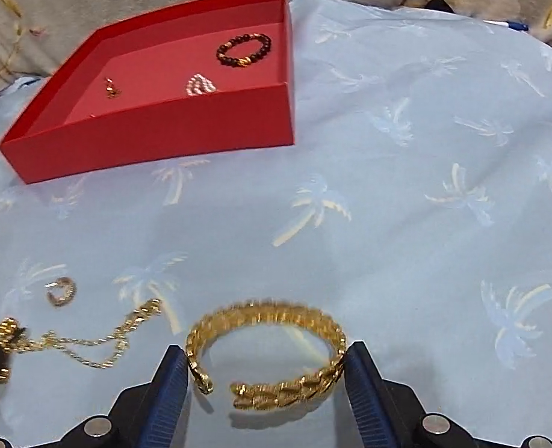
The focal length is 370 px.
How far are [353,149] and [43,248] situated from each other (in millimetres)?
213

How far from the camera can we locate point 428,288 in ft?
0.51

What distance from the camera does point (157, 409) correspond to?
8.2cm

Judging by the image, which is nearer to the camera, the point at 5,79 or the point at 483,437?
the point at 483,437

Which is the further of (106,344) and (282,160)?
(282,160)

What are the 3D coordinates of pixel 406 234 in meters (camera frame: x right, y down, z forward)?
(0.065, 0.004, 0.179)

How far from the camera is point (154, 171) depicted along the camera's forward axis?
0.25m

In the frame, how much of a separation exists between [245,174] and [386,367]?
0.15 m

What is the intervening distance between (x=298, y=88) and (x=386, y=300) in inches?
8.41

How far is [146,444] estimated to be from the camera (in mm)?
70

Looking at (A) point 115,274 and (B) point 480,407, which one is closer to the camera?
(B) point 480,407

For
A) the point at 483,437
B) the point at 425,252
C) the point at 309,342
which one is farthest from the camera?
the point at 425,252

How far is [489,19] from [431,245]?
42.9cm

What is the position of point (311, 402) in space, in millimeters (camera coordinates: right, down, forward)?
(13, 65, 125)

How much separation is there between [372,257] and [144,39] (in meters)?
0.40

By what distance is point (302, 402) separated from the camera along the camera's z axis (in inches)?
4.87

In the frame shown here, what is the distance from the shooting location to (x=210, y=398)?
0.13 meters

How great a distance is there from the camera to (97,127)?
0.23 meters

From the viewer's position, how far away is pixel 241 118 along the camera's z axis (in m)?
0.23

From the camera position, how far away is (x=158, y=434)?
79 mm

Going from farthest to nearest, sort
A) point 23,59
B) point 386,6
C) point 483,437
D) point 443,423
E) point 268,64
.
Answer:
point 23,59 → point 386,6 → point 268,64 → point 483,437 → point 443,423

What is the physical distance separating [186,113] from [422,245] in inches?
6.36

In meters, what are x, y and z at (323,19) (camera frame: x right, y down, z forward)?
(0.054, -0.233, 0.376)
